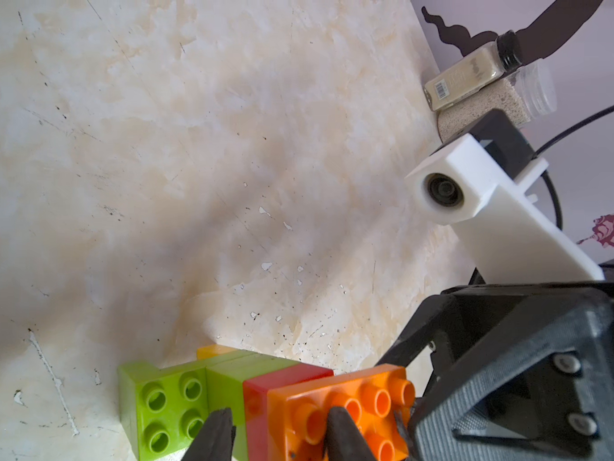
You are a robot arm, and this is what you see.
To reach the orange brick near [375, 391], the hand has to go right.
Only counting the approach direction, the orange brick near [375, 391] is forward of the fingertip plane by 1.2 cm.
